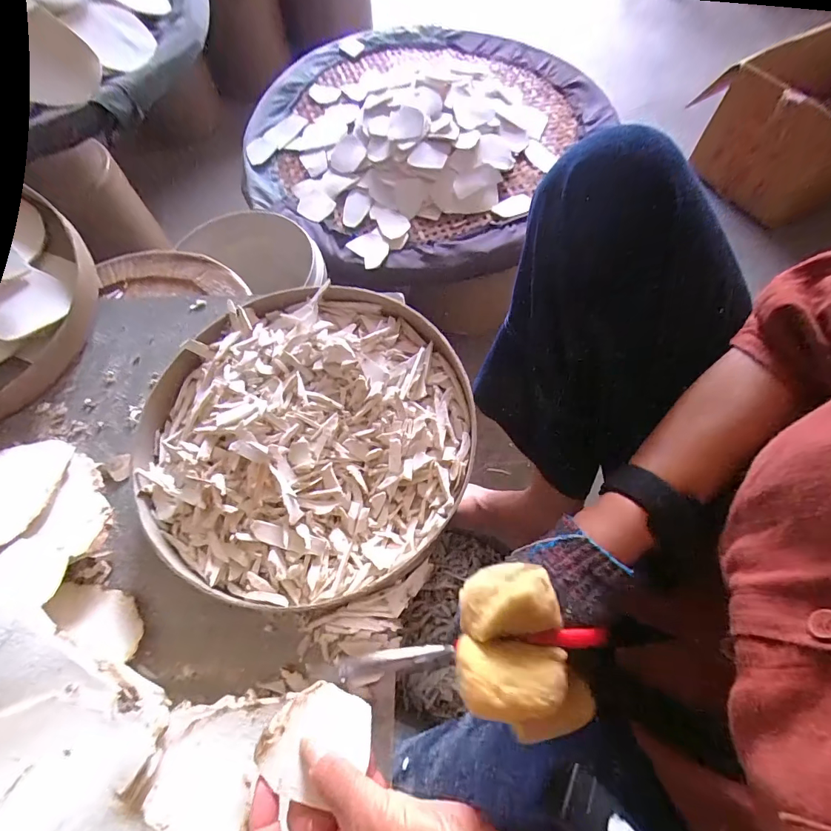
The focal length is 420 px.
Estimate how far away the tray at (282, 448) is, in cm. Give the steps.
Edge pixels: (133, 448), (475, 448)
Actual size ~ 32.4 cm
Apparent size = 475 - 133 = 342 px
Depth = focal length * actual size / apparent size = 420 * 32.4 / 342 = 39.8 cm
